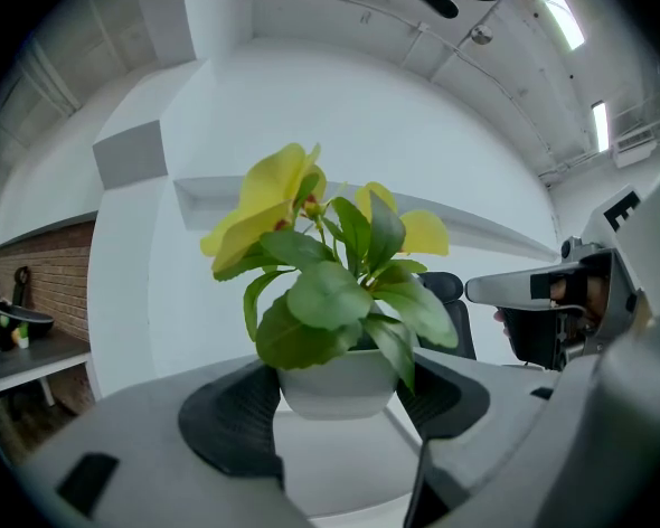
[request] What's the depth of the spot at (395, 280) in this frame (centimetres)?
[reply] Roughly 7.4 cm
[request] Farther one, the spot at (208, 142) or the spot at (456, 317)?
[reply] The spot at (456, 317)
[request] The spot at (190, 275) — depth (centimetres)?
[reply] Roughly 58.3 cm
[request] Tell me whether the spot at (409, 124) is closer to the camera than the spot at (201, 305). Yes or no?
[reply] No
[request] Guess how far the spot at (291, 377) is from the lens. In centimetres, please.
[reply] Roughly 6.5 cm
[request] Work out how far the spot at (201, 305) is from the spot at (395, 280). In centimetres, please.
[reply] Roughly 76.2 cm
